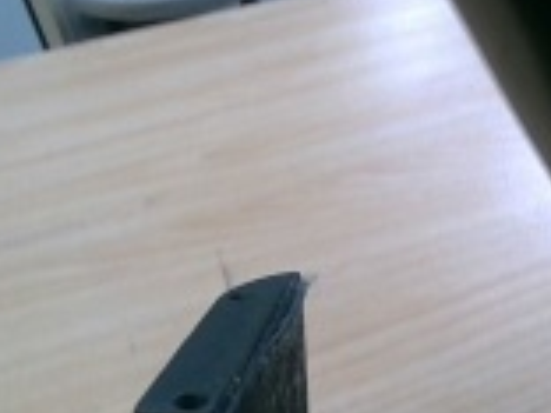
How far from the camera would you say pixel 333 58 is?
491 mm

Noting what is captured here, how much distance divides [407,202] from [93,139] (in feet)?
0.618

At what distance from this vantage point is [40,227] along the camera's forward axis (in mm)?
395

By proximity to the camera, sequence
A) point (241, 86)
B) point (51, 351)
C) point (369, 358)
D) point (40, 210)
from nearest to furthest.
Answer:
point (369, 358) < point (51, 351) < point (40, 210) < point (241, 86)

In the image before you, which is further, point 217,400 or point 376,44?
point 376,44

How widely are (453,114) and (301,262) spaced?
138 millimetres

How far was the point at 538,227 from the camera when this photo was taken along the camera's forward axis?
1.085ft

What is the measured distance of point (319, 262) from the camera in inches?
13.28

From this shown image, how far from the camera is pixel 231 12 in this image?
568mm

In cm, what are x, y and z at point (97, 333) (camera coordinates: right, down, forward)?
(-7.1, 5.2, 32.7)

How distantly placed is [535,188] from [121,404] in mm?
206

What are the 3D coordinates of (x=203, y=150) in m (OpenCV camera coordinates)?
(-0.036, -0.029, 0.429)

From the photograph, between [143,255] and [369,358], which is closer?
[369,358]

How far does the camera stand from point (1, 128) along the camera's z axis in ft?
1.576

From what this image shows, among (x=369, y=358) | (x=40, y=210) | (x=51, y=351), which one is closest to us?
(x=369, y=358)

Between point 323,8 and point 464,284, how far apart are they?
297mm

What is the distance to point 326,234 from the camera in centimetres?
35.3

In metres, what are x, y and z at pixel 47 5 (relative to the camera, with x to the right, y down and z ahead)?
(-0.384, -0.346, 1.477)

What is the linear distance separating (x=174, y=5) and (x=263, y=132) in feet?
5.396

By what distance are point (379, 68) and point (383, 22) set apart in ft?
0.209

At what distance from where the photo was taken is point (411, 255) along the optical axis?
0.330 meters

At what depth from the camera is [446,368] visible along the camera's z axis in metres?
0.276

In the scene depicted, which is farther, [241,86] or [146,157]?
[241,86]
